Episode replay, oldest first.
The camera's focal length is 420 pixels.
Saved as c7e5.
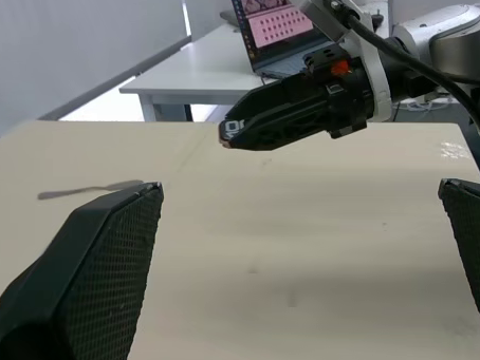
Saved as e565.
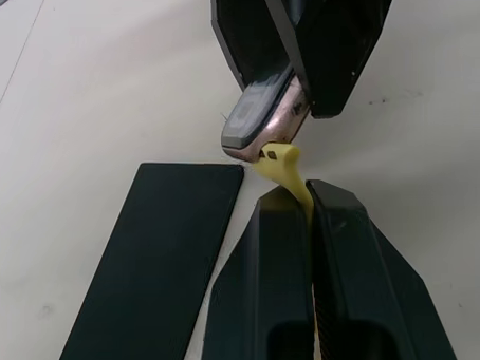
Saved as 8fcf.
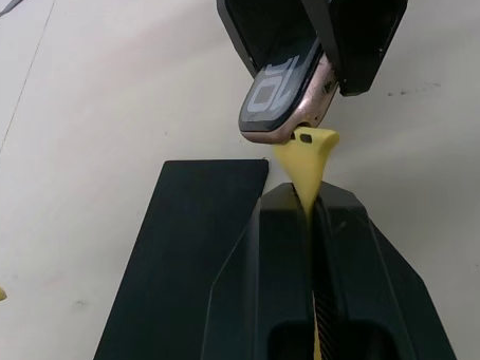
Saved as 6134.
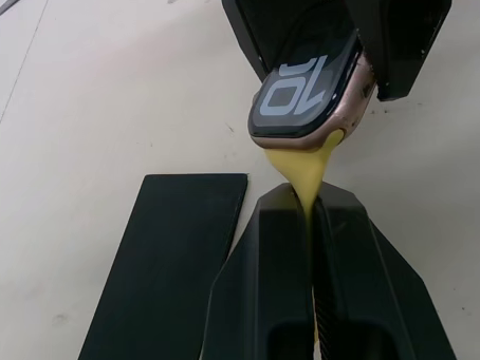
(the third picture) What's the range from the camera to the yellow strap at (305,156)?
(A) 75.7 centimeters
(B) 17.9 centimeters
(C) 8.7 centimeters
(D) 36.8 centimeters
(C) 8.7 centimeters
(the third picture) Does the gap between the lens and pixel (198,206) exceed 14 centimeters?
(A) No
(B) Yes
(B) Yes
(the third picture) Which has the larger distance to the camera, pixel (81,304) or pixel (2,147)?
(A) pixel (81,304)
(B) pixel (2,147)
(B) pixel (2,147)
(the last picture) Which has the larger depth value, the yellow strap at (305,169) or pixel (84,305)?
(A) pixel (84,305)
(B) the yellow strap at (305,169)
(A) pixel (84,305)
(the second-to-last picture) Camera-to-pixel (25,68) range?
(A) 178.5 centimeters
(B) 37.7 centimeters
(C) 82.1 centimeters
(B) 37.7 centimeters
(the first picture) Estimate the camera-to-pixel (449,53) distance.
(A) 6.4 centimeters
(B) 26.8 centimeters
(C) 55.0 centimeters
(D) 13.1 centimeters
(B) 26.8 centimeters
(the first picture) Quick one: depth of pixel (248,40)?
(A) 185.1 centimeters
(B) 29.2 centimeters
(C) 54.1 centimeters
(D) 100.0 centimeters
(D) 100.0 centimeters
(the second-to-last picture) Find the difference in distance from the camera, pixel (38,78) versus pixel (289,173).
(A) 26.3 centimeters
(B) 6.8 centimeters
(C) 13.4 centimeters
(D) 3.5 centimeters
(A) 26.3 centimeters
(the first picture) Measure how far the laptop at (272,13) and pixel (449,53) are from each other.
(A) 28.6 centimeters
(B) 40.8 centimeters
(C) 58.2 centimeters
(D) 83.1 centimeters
(D) 83.1 centimeters
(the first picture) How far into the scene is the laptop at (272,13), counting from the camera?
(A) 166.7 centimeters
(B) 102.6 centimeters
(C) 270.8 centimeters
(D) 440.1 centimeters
(B) 102.6 centimeters
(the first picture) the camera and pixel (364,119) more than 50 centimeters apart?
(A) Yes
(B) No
(B) No
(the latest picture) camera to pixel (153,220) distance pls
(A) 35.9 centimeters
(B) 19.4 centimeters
(B) 19.4 centimeters
